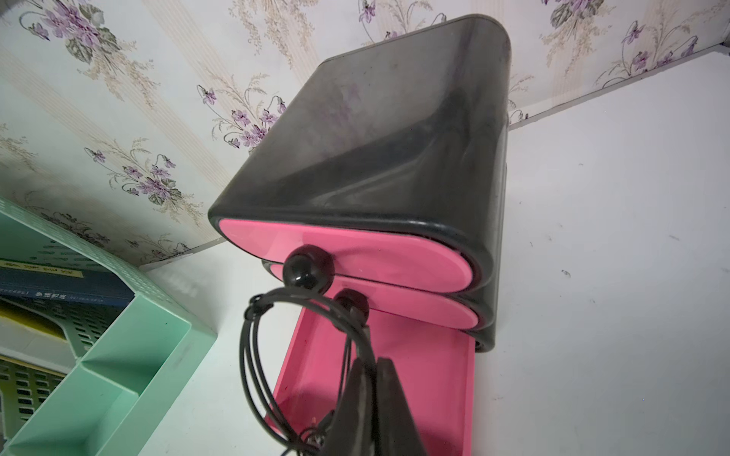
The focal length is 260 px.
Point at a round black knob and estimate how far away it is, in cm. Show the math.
Pixel: (308, 271)
Endpoints: (285, 262), (334, 273)
Apparent size = √((334 - 285)² + (273 - 262)²) = 50 px
Physical size ≈ 2.9 cm
Depth = focal length × physical size / apparent size = 260 × 2.9 / 50 = 15.1 cm
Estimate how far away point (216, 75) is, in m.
0.332
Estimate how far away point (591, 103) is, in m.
0.347
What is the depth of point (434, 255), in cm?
11.3
